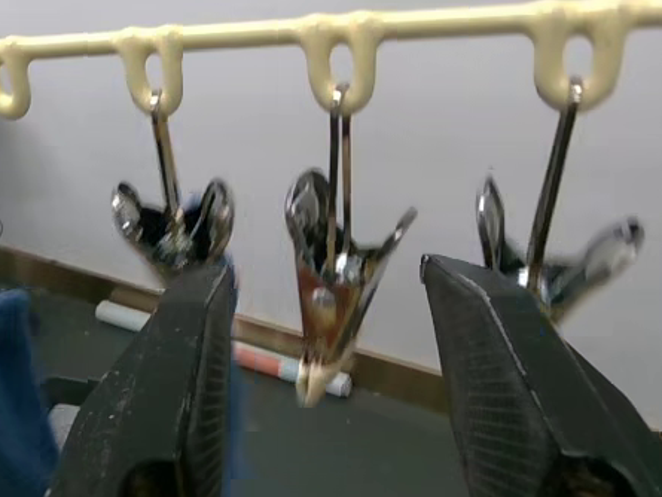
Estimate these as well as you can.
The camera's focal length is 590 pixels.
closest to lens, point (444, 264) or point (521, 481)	Point (521, 481)
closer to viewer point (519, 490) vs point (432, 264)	Point (519, 490)
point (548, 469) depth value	0.064 meters
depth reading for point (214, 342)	0.078 meters
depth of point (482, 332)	0.081 meters
